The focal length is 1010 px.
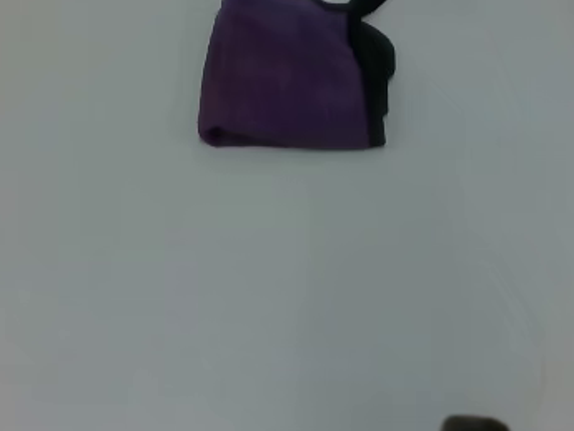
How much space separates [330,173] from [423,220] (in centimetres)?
6.0

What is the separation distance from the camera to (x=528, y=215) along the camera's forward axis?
57.3 cm

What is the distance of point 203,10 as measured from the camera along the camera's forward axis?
2.132 feet

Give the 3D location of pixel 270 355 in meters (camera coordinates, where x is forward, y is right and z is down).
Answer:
(0.521, -0.009, 0.072)

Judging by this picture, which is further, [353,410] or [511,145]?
[511,145]

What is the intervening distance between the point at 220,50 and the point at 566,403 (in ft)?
0.91

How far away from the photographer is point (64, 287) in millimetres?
539

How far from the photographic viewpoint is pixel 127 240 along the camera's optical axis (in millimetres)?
556

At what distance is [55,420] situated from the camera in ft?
1.64

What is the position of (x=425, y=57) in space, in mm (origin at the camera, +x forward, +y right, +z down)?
(634, 86, -99)

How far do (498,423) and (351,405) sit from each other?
7.2 cm

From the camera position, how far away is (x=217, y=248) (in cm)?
55.5

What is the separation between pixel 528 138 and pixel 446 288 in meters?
0.12

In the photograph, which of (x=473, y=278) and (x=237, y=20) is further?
(x=237, y=20)

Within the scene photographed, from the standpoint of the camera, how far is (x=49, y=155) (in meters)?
0.58

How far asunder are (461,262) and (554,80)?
0.15 meters

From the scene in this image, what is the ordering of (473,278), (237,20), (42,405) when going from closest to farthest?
(42,405) → (473,278) → (237,20)

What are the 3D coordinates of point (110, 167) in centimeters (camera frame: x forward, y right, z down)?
(58.2, -10.2, -2.8)

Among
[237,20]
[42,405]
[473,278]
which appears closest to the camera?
[42,405]

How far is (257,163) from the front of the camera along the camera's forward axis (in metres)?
0.59

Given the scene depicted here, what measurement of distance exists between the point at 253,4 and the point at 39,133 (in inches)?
5.94

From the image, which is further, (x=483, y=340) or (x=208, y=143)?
(x=208, y=143)

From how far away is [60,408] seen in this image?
50.2 centimetres
